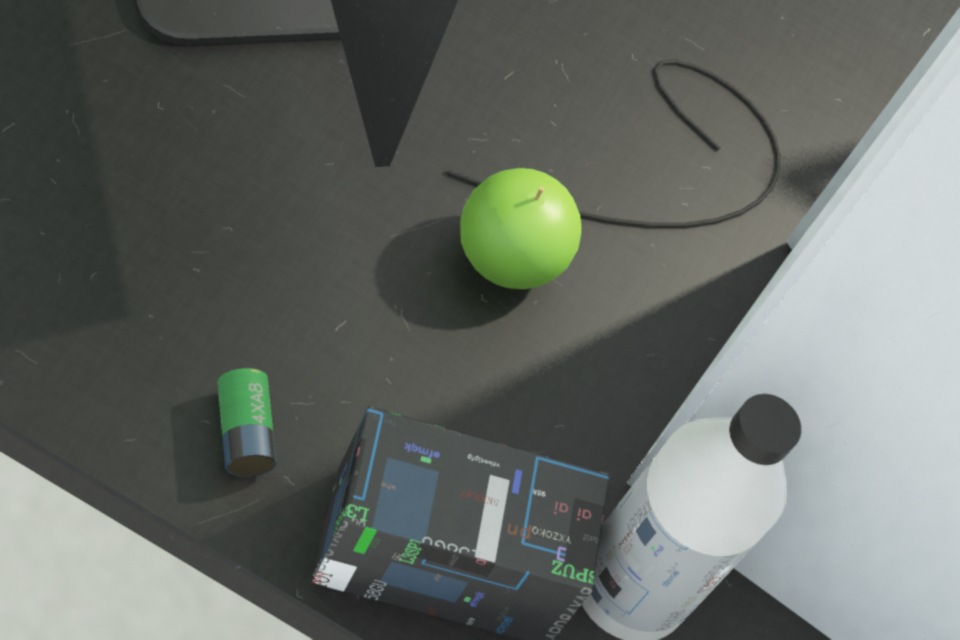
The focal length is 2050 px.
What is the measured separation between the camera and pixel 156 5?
117.9 centimetres

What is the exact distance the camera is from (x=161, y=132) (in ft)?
3.769

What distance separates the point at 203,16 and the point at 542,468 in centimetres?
35.4

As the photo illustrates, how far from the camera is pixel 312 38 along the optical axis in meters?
1.206

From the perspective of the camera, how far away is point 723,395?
101.0cm

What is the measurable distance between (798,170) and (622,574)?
13.53 inches

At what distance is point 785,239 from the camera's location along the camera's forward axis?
1.230 m

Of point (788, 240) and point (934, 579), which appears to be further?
point (788, 240)

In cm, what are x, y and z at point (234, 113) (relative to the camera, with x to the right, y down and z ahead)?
(-14.0, -11.8, 116.8)

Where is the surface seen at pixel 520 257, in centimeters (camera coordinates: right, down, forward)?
(2.2, -3.4, 111.4)

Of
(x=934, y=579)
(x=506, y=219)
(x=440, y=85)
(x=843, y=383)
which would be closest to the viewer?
(x=843, y=383)

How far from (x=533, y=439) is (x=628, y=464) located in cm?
5.5

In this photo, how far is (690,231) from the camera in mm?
1213

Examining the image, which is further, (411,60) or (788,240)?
(788,240)

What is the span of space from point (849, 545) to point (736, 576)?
8.8 centimetres

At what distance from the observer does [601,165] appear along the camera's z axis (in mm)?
1220

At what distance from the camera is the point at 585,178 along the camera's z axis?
47.72 inches
